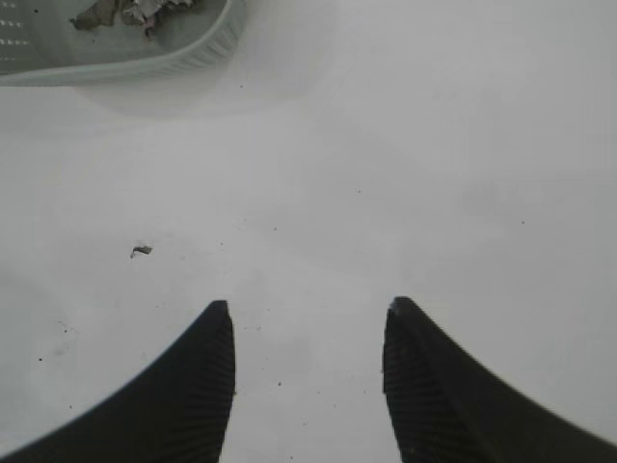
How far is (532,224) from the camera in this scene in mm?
290

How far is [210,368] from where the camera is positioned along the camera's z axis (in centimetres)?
9.4

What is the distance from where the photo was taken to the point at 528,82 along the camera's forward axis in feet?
0.92

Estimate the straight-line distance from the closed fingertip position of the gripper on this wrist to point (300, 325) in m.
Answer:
0.18

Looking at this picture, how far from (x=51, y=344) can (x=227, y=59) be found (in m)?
0.21

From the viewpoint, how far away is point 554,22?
275 millimetres

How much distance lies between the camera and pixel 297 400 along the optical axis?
305 mm

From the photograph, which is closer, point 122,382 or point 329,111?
point 329,111

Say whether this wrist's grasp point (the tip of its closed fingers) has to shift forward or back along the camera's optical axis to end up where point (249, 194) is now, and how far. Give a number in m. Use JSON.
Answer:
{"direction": "forward", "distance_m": 0.168}

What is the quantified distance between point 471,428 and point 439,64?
0.25m

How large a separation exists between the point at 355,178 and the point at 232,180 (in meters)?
0.07

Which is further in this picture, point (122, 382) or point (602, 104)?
point (122, 382)

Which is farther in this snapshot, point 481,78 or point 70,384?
point 70,384

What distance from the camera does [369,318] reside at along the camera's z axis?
298mm

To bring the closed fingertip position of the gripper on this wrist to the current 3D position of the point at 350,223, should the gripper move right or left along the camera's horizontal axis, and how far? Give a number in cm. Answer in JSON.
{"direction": "right", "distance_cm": 2.6}

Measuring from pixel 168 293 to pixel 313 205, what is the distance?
0.11 meters

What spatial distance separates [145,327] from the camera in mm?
300

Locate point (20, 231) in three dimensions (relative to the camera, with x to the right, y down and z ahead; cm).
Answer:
(-17.8, 1.2, 29.3)

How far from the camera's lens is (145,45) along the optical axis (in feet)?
0.91

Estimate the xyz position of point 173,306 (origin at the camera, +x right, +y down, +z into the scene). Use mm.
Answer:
(-86, 59, 298)

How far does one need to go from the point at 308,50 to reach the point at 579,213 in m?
0.19

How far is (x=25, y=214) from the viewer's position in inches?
11.50

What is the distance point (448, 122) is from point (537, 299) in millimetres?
123

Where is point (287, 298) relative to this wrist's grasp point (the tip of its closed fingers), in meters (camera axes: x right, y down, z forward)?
(-0.013, 0.028, 0.176)

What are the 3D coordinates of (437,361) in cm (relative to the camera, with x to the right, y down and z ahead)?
(2.3, 2.7, 8.7)
